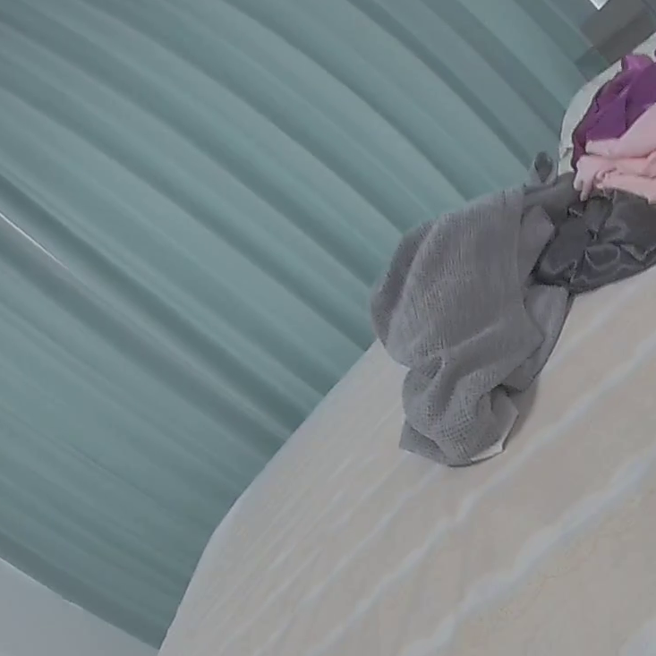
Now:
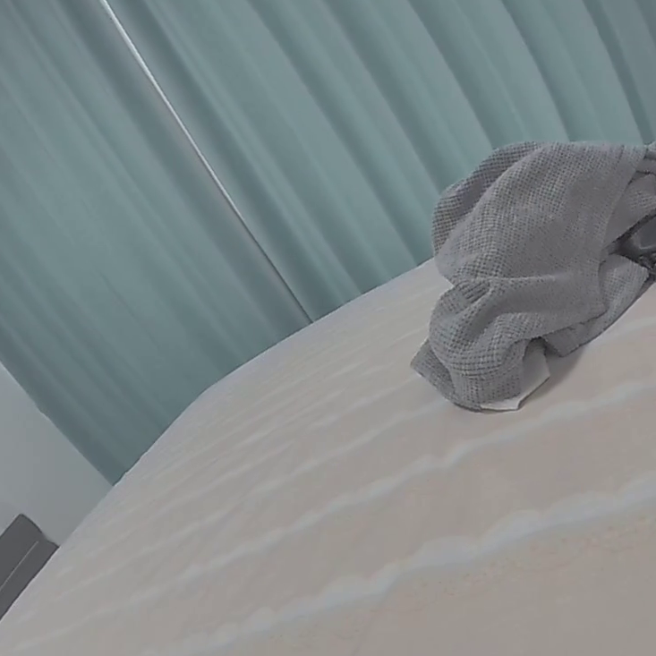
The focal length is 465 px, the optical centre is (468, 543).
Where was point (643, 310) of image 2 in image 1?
[575, 326]
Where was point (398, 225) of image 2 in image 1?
[333, 321]
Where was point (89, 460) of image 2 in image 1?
[125, 630]
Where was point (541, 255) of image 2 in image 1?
[473, 315]
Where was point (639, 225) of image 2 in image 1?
[544, 253]
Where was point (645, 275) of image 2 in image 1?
[565, 293]
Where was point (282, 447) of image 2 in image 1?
[312, 555]
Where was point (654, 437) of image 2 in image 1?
[619, 432]
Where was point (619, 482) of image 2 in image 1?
[604, 479]
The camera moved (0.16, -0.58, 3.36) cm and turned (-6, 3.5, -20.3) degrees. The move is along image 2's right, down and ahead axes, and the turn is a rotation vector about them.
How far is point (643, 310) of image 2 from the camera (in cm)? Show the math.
Same point in image 1: (575, 326)
Lens distortion: too large to triangulate
Depth by eye ≈ 27.6 cm
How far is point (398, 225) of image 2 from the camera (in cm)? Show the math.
Same point in image 1: (333, 321)
Lens distortion: too large to triangulate
Depth by eye ≈ 125.6 cm
